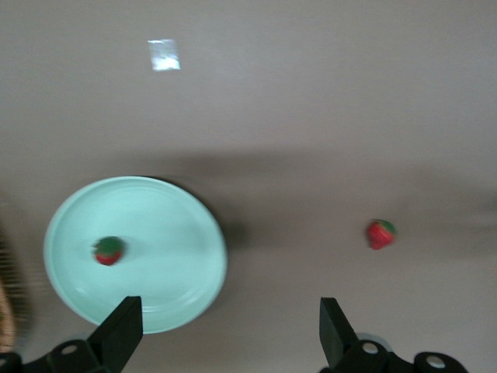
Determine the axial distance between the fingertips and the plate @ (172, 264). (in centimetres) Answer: 20.2 centimetres
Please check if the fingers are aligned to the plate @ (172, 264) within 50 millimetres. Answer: No
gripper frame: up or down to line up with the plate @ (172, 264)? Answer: Down
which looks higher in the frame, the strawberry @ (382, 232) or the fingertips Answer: The strawberry @ (382, 232)
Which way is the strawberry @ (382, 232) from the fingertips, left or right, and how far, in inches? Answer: 6.8 inches right
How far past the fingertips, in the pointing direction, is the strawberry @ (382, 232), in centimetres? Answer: 20.5 centimetres
